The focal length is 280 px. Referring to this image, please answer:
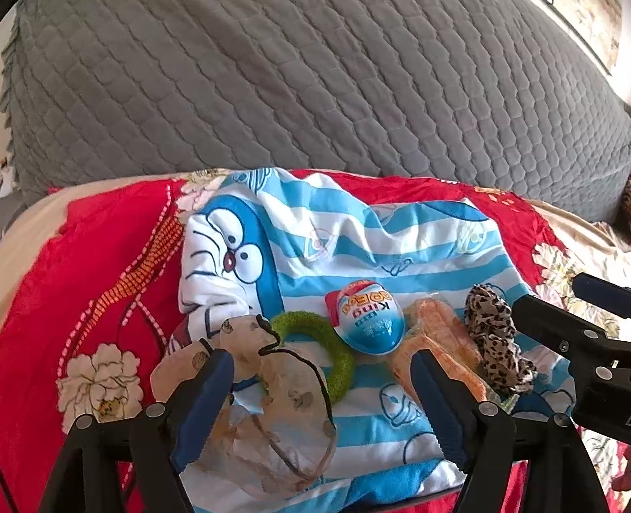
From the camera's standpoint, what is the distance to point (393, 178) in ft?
1.383

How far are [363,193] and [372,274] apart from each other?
0.486 ft

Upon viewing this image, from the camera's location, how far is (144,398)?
0.504 feet

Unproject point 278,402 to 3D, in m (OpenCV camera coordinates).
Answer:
(-0.017, 0.062, 0.107)

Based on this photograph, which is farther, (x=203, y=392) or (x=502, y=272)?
(x=502, y=272)

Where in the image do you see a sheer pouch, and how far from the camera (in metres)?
[275, 410], 0.104 metres

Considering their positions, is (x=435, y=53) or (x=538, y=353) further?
(x=435, y=53)

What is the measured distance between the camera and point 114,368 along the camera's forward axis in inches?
6.35

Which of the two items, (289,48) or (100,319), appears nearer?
(100,319)

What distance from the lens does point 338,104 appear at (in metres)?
0.408

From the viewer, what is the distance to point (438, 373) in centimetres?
8.8

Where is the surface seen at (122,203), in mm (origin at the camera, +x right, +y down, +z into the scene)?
(-247, -72, 289)

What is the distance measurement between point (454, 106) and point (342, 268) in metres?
0.422

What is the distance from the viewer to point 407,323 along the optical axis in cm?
21.4

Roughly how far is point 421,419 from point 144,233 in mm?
321

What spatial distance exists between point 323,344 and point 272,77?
15.34 inches

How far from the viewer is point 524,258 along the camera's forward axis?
1.000 ft

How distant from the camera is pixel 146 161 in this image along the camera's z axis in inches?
15.60
